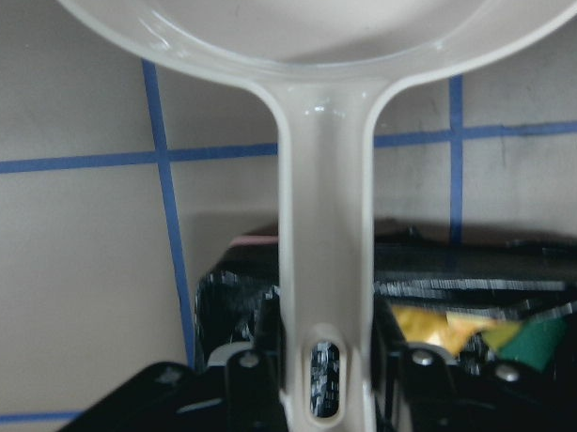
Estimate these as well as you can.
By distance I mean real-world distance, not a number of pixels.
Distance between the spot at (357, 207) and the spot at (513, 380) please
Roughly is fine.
About 68 mm apart.
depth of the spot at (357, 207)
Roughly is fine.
Approximately 146 mm.
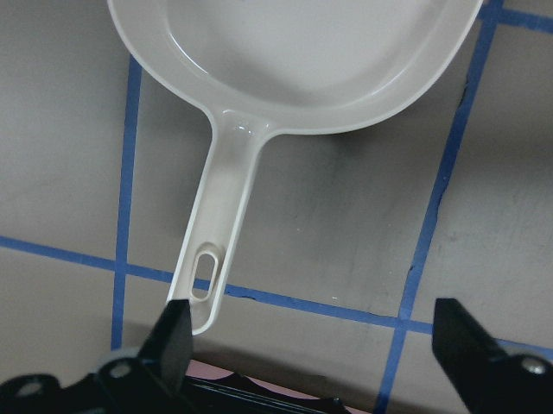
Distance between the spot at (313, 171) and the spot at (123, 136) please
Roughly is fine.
About 135 mm apart.
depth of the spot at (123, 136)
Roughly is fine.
Approximately 283 mm.
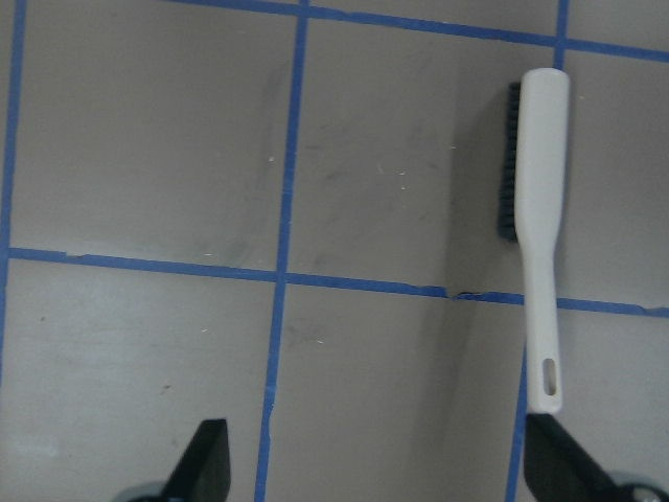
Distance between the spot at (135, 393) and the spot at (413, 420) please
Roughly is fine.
About 256 mm apart.
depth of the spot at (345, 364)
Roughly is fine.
Approximately 448 mm.
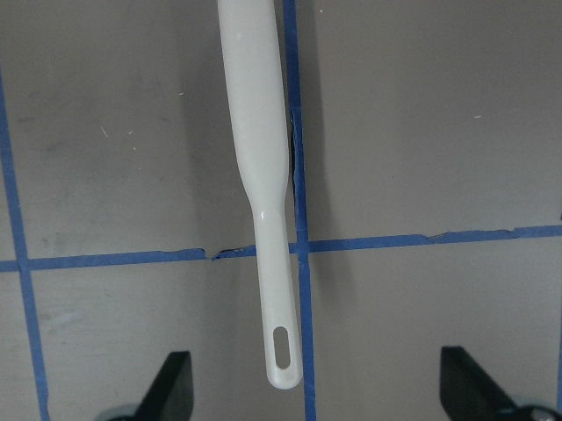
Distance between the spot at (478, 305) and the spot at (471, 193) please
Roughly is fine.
About 103 mm apart.
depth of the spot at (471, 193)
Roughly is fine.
Approximately 353 mm.
